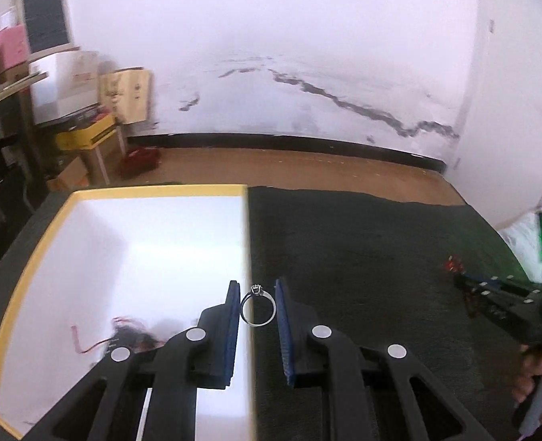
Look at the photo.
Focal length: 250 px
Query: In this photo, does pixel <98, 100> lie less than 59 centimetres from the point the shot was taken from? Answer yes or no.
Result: no
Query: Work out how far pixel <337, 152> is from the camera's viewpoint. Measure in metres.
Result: Close to 1.618 metres.
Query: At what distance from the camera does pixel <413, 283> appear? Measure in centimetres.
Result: Close to 32.8 centimetres.
